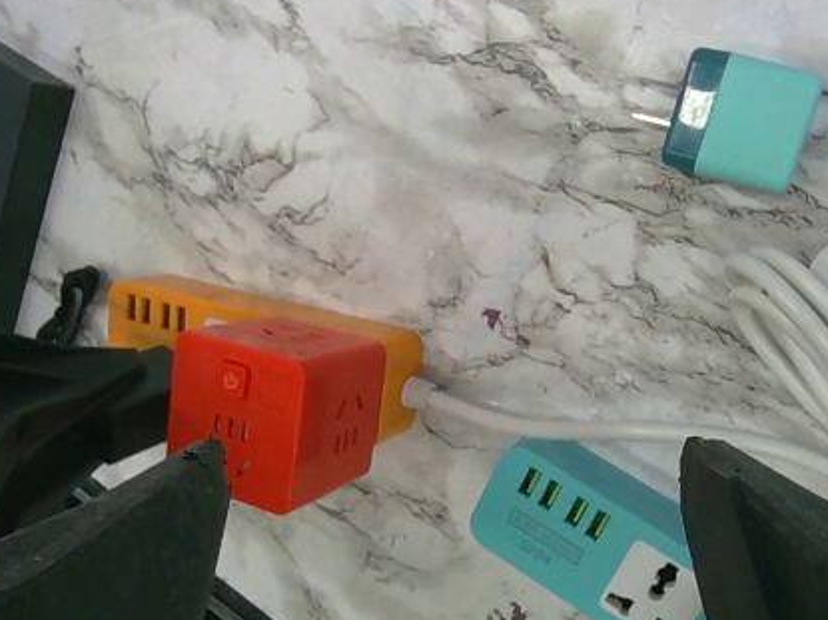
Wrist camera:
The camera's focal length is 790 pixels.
Operator: Which direction, right or left, would a robot push the teal socket block @ column 743, row 118 to get it to the red cube socket?
Robot: left
Operator: Is the teal adapter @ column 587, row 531 sitting left or right of the red cube socket in the photo?
Robot: right
Operator: Direction check: does moving the orange power strip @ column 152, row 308 to the teal adapter mean going left or right in the image?
Robot: right
